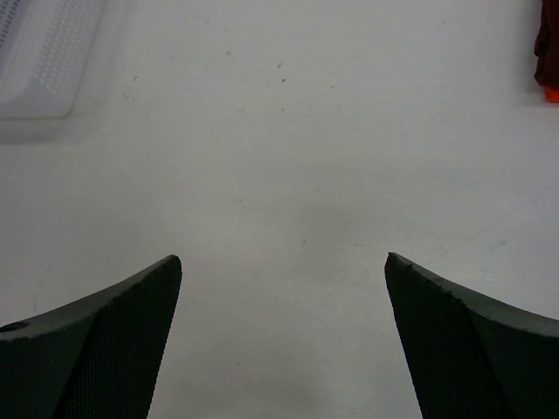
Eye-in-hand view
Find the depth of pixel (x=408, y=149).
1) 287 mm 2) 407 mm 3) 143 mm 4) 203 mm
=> 2
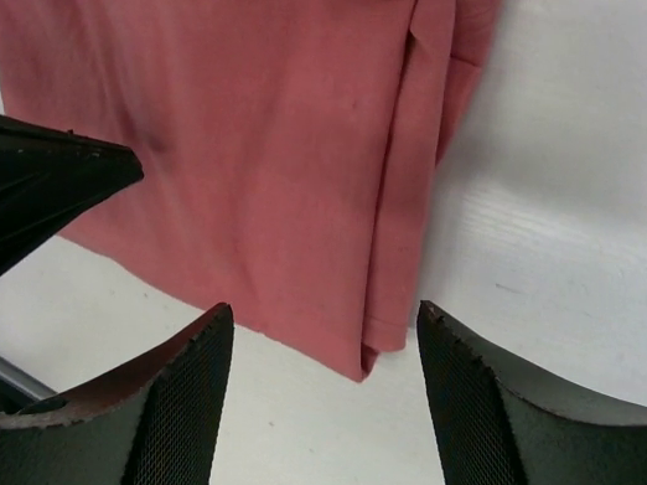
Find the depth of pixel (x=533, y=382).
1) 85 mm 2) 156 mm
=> 1
